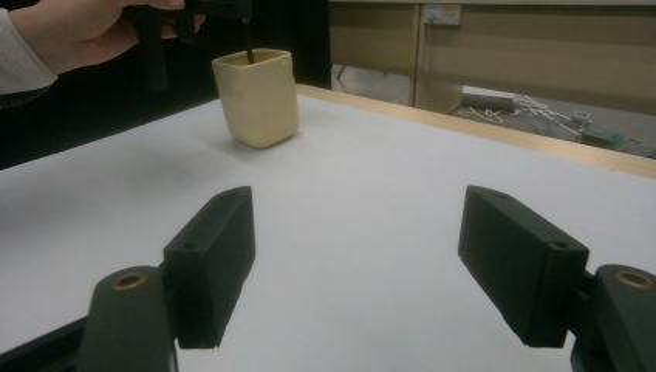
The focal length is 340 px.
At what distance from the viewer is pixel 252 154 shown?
42.7cm

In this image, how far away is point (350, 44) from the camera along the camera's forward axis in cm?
180.9

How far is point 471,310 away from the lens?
22.0 cm

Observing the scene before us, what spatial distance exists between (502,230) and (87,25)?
1.266 feet

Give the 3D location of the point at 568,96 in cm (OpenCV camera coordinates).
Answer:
(95.2, -35.2, 131.6)

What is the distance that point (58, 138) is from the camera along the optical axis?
0.60 m

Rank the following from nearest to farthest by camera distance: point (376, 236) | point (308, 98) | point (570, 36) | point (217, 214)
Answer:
point (217, 214)
point (376, 236)
point (308, 98)
point (570, 36)

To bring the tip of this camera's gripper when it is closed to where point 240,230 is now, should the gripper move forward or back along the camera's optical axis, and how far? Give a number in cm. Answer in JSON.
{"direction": "back", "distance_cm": 2.7}

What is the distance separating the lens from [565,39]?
1230 mm

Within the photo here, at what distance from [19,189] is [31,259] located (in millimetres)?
151

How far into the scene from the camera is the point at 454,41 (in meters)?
1.48

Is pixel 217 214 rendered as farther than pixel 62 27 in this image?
No

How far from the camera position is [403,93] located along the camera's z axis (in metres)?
2.29

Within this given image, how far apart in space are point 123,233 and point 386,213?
0.24 m

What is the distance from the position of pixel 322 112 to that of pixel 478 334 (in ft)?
1.30

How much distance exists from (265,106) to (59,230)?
24.5cm

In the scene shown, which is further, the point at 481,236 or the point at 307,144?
the point at 307,144

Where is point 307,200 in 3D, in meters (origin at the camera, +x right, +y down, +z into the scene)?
(-0.020, 0.014, 0.335)

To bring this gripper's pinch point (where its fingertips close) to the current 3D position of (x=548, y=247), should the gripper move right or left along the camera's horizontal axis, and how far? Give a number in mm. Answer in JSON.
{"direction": "right", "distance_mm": 36}

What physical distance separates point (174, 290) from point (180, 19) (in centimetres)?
38.0

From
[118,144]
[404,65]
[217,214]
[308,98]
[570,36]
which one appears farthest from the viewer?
[404,65]

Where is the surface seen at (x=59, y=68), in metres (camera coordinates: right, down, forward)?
(-0.270, -0.118, 0.337)

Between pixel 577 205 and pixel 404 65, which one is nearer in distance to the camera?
pixel 577 205

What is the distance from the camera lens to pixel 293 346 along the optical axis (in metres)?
0.21

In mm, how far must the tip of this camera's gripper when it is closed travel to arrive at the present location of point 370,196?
225

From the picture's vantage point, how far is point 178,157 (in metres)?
0.43

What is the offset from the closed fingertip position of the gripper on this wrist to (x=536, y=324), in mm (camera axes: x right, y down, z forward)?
(37, 24, -39)
